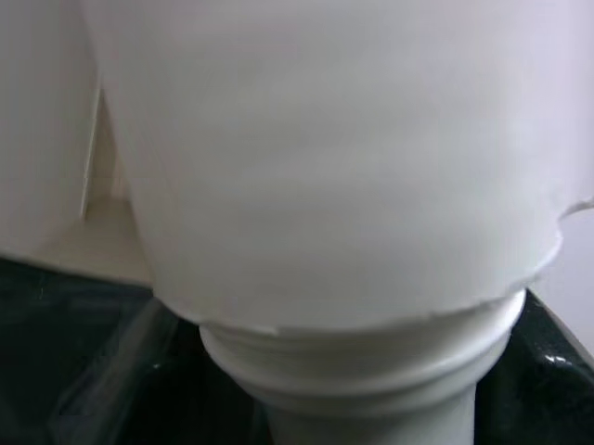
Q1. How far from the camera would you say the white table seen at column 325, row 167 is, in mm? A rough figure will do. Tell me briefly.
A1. It's roughly 44 mm from the lens.

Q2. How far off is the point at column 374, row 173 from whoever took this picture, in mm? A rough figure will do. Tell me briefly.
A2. About 45 mm.

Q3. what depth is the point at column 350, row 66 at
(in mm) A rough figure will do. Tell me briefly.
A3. Roughly 44 mm from the viewpoint.

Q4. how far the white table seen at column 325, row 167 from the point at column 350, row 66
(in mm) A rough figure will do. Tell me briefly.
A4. Around 12 mm, point to point.

